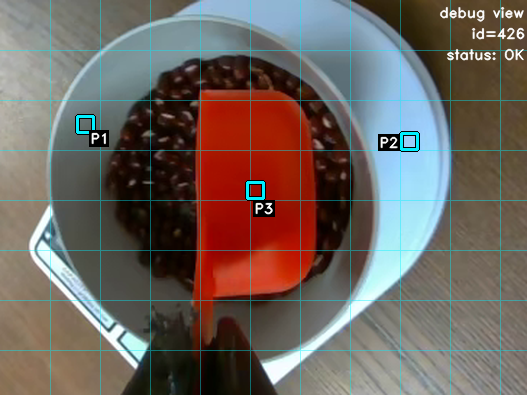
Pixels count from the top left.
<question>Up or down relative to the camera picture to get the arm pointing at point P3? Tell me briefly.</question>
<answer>Up, toward point P3.</answer>
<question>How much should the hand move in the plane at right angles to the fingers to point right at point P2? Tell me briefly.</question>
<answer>Approximately 73 mm right and 8 mm up.</answer>
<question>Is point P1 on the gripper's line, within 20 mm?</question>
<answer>no</answer>
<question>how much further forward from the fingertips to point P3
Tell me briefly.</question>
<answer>28 mm more.</answer>
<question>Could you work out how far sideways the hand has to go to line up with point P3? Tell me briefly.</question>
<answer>11 mm right, approximately.</answer>
